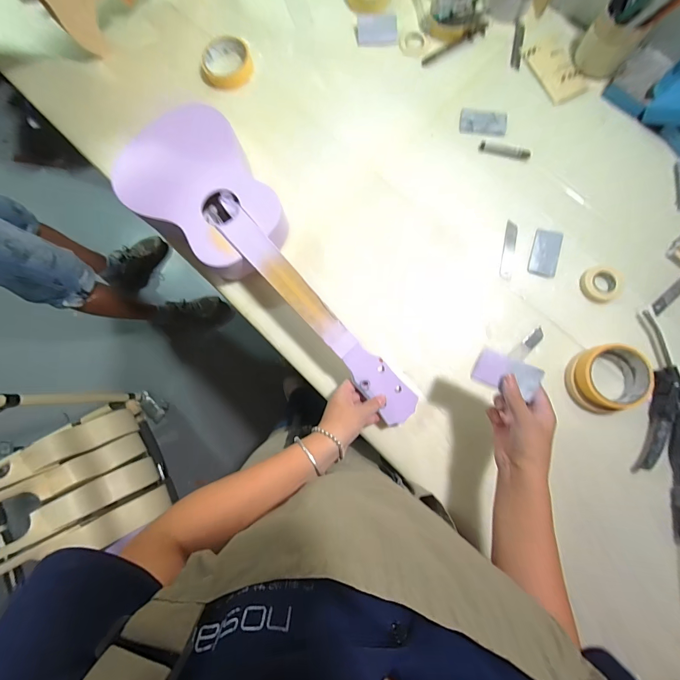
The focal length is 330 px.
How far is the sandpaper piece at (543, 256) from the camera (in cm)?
53.6
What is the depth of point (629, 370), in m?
0.457
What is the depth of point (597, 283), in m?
0.503
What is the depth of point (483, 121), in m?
0.574
